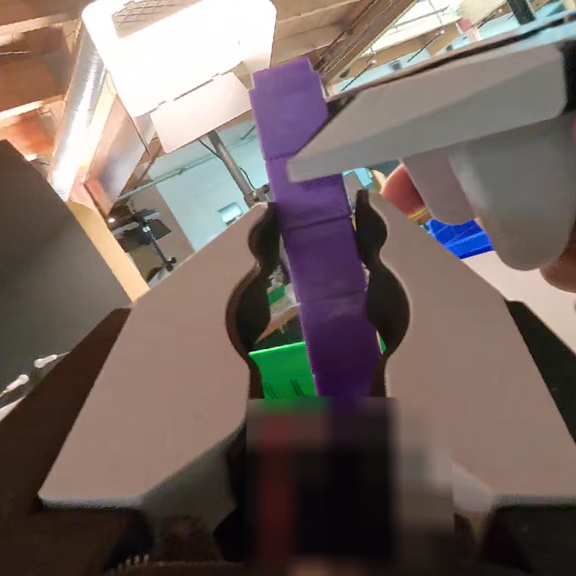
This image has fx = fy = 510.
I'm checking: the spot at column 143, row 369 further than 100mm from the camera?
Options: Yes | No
No
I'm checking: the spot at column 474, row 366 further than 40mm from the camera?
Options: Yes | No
Yes
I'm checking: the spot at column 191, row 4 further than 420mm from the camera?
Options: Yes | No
Yes
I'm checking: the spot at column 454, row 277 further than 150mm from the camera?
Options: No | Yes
No
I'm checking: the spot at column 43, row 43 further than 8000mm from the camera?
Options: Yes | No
No
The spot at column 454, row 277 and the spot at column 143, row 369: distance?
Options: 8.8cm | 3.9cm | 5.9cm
5.9cm
